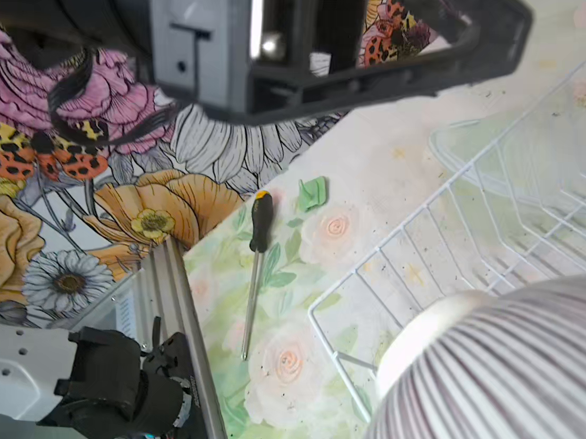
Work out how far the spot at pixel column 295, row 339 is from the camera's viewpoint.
16.4 in
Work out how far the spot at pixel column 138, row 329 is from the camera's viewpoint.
23.0 in
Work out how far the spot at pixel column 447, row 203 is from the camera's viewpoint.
15.7 in
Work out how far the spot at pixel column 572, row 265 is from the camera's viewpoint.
11.1 in
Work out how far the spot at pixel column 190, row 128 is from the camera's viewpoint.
24.1 in
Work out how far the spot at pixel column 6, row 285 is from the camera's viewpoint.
25.3 in
